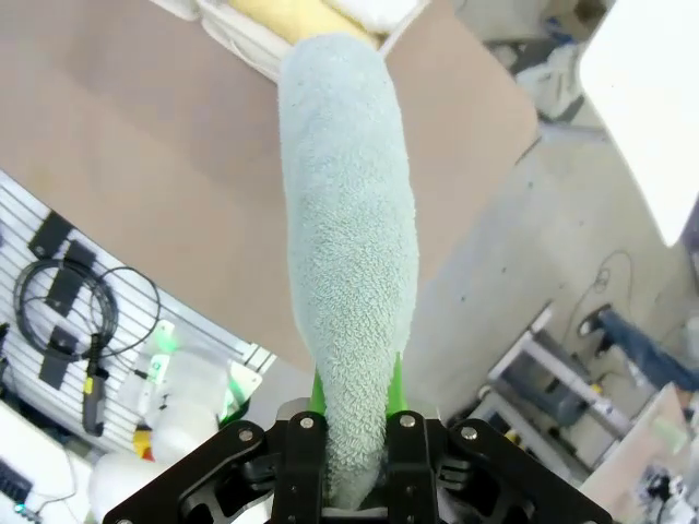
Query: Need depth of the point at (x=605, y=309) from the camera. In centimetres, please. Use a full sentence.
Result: The point at (x=605, y=309) appears at a camera distance of 214.4 cm.
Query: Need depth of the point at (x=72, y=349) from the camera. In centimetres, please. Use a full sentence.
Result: The point at (x=72, y=349) appears at a camera distance of 64.9 cm.
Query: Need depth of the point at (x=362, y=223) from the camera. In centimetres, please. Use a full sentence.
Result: The point at (x=362, y=223) appears at a camera distance of 12.8 cm.
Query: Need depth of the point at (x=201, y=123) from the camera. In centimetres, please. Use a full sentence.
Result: The point at (x=201, y=123) appears at a camera distance of 48.2 cm.
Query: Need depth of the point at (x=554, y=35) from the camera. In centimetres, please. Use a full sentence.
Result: The point at (x=554, y=35) appears at a camera distance of 140.5 cm.
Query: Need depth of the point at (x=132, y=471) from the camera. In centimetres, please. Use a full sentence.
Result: The point at (x=132, y=471) appears at a camera distance of 38.0 cm.
